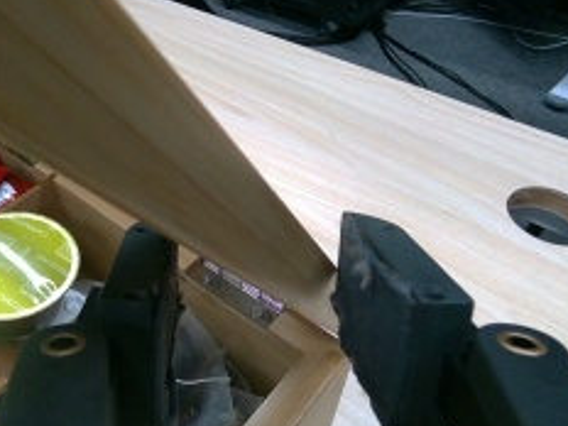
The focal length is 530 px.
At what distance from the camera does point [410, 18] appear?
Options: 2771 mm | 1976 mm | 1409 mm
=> 1976 mm
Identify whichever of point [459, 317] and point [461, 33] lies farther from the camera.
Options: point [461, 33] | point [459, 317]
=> point [461, 33]
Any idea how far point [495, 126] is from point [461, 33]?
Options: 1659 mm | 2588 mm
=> 1659 mm
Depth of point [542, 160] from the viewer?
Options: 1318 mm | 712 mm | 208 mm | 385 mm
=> 385 mm
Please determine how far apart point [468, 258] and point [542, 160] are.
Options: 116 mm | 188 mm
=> 116 mm
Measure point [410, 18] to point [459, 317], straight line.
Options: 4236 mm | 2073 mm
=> 2073 mm
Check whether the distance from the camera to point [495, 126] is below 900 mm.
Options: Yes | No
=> Yes
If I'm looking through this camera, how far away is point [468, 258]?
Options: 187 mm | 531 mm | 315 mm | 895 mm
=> 315 mm
